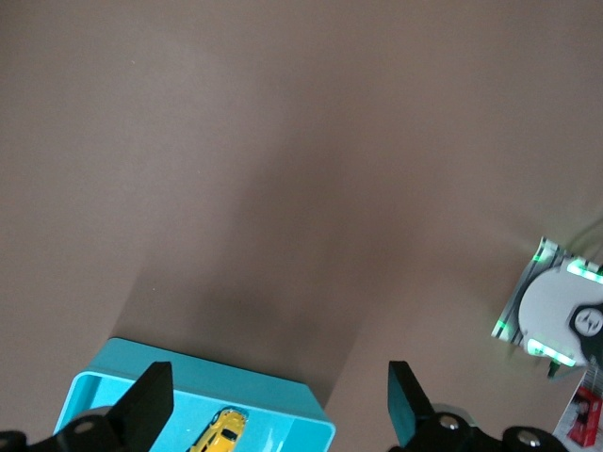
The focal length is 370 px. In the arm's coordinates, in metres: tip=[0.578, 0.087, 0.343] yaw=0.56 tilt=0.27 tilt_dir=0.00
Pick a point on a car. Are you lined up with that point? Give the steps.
Car: pixel (220, 437)
Spot straight below the gripper: (238, 219)
Offset right in the image ≈ -0.044 m
Offset up in the image ≈ -0.297 m
Image right, in the arm's axes = (cos(yaw), sin(yaw)) = (cos(0.56), sin(0.56)) = (0.847, 0.531)
Image up, in the arm's axes = (-sin(yaw), cos(yaw)) = (-0.531, 0.847)
Move = offset right × image right + offset up × image up = -0.044 × (0.847, 0.531) + (-0.297) × (-0.531, 0.847) = (0.120, -0.275) m
Goal = tip + move = (0.578, 0.087) + (0.120, -0.275) = (0.698, -0.188) m
Distance to move = √(0.120² + (-0.275)²) = 0.300 m
Lined up (within 0.02 m)? 0.300 ≥ 0.02, so no
